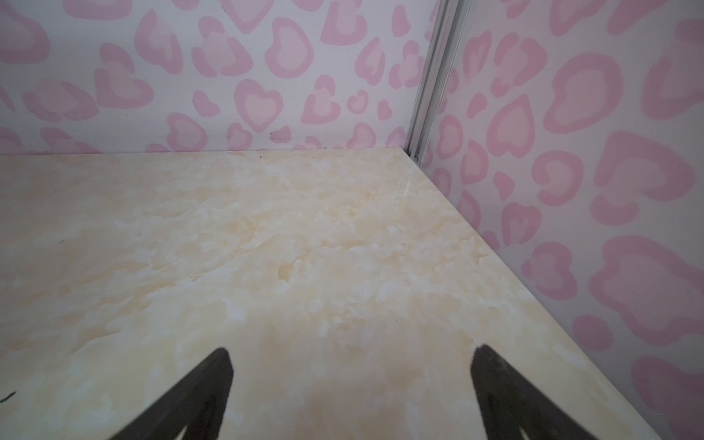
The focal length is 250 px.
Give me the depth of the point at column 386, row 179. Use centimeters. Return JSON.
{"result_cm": 38.5}
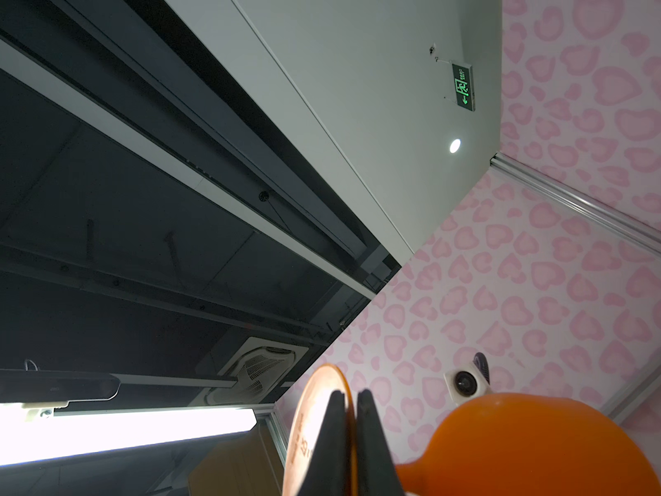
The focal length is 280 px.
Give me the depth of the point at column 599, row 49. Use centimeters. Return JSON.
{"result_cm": 43.2}
